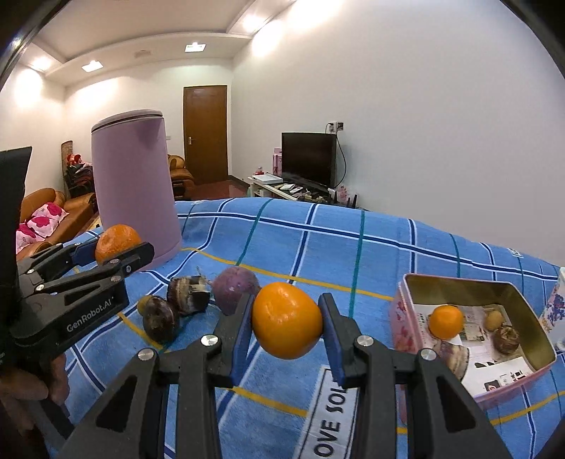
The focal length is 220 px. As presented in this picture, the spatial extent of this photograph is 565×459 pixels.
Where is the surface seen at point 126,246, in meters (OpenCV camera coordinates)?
(-0.126, 0.003, 0.139)

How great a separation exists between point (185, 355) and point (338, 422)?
12.3cm

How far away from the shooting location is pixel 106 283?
0.292 ft

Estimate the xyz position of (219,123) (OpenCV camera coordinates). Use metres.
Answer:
(-1.324, -2.438, 3.769)

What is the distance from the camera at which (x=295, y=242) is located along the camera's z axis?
0.991 feet

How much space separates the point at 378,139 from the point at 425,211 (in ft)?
1.953

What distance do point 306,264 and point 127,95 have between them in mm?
4685

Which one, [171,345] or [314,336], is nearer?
[314,336]

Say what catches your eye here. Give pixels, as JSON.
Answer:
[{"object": "tin", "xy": [530, 310]}]

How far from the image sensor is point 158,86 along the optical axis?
2.787 meters

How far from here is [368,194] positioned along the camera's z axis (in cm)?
151.1

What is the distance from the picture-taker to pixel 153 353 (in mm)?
63

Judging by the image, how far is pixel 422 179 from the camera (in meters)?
1.097

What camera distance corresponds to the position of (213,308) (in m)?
0.217

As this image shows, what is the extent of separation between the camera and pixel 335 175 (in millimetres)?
1746

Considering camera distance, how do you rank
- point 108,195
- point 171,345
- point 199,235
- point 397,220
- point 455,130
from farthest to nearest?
point 455,130
point 199,235
point 397,220
point 108,195
point 171,345

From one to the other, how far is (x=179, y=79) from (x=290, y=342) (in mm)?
4769

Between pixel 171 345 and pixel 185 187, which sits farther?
pixel 185 187
